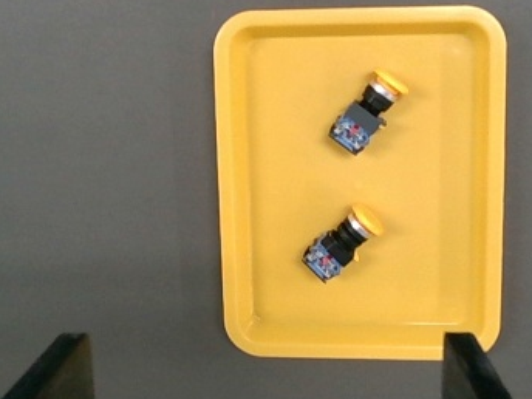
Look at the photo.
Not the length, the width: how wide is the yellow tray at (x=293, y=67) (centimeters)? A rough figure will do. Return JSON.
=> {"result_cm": 26}
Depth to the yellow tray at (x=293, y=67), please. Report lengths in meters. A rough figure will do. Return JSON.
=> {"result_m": 0.58}
